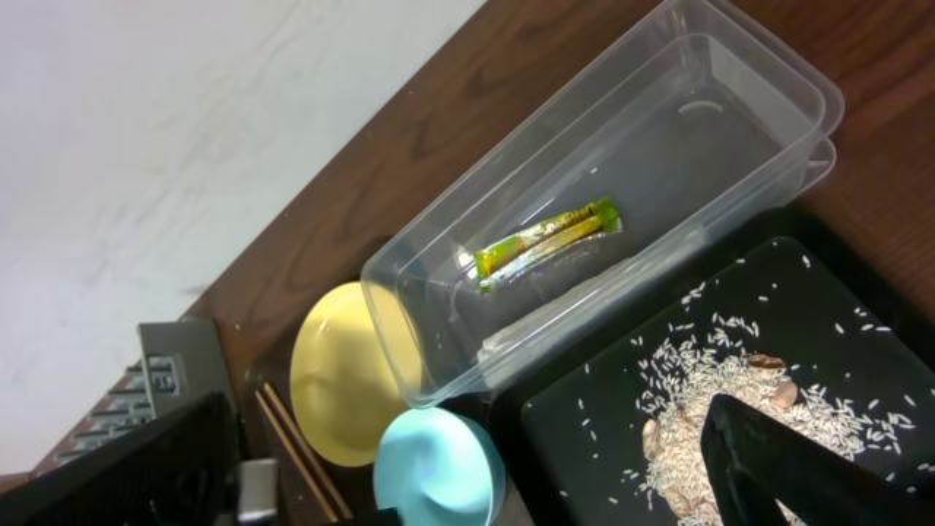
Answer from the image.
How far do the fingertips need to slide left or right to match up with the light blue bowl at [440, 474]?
Left: 0.9 inches.

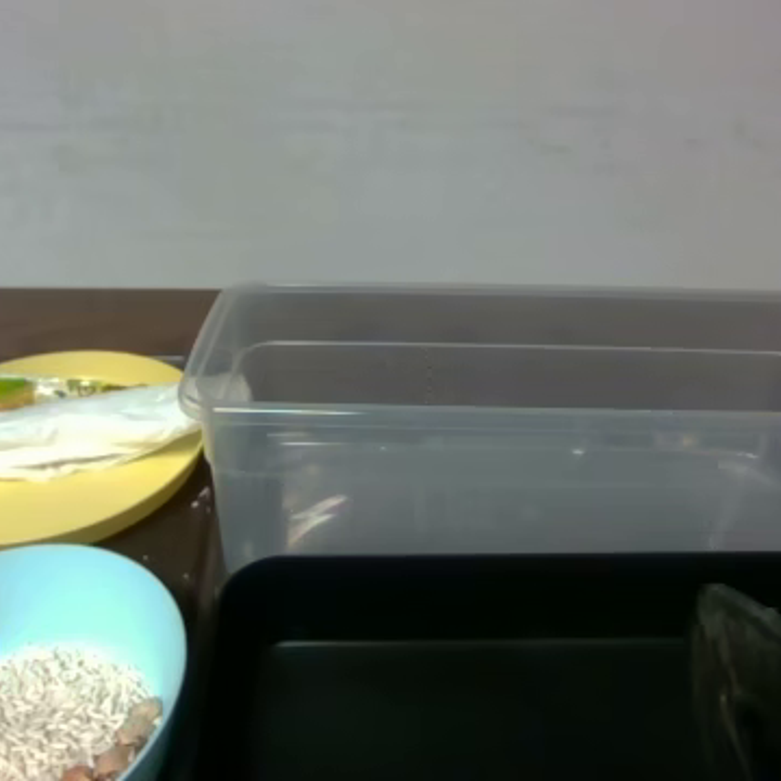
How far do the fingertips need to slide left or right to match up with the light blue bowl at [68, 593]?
Left: 4.2 inches.

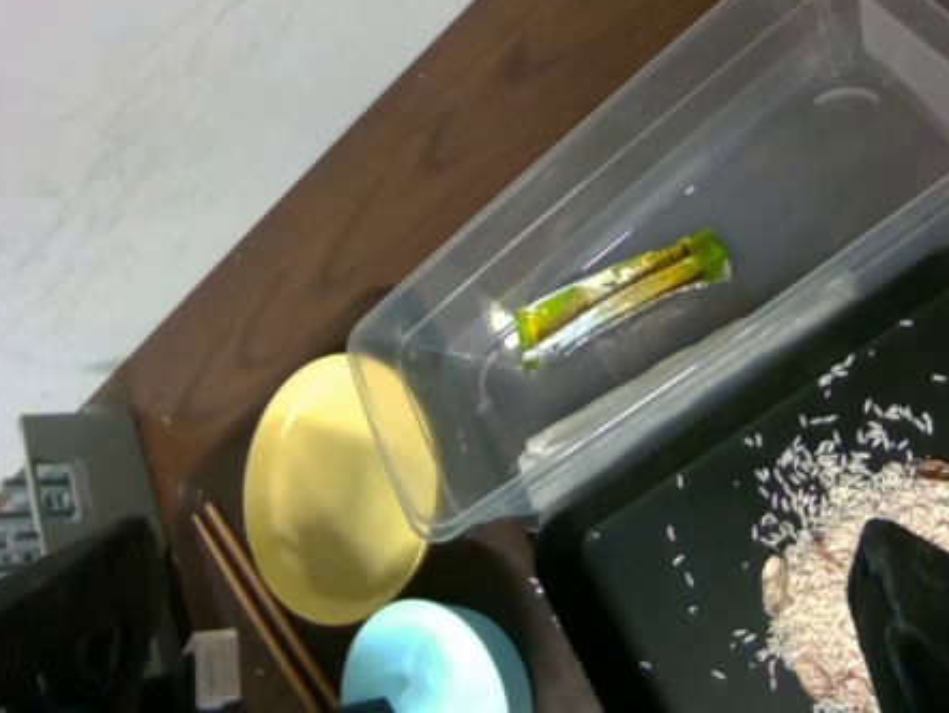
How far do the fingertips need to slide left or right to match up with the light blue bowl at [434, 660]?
Left: 1.6 inches.

